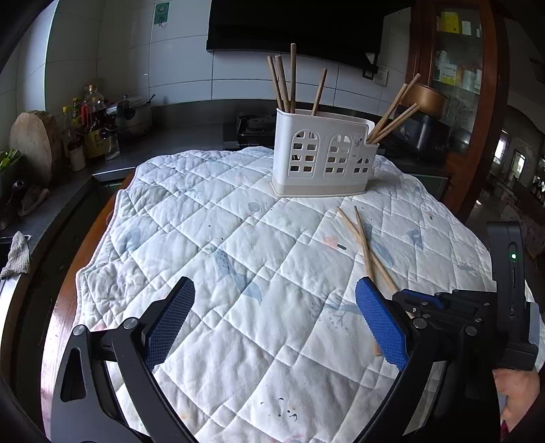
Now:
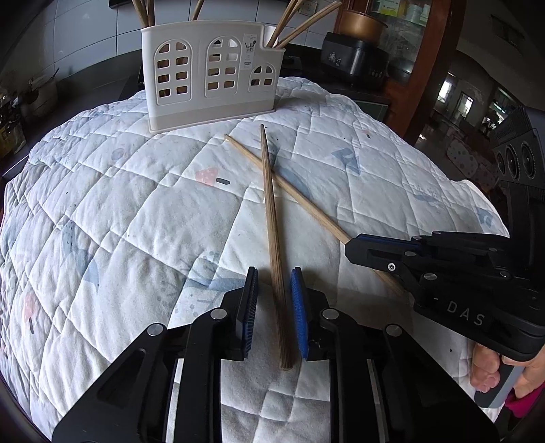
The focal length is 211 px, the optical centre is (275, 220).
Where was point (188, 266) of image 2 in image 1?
[326, 296]
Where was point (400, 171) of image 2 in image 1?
[451, 247]
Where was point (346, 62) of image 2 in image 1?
[414, 136]
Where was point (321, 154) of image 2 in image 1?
[399, 233]
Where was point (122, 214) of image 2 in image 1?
[275, 256]
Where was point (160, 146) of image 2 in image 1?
[291, 211]
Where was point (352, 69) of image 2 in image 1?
[419, 143]
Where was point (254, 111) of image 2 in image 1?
[352, 191]
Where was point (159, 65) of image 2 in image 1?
[294, 147]
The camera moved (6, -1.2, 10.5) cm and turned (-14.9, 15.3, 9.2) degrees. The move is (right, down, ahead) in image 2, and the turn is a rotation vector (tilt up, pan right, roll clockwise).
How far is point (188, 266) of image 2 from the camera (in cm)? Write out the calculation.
Same point in image 1: (326, 296)
Lens distortion: too large to triangulate
Estimated depth ≈ 12.6 cm
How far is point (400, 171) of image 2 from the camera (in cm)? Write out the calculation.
Same point in image 1: (451, 247)
Lens distortion: too large to triangulate
Estimated depth ≈ 25.4 cm
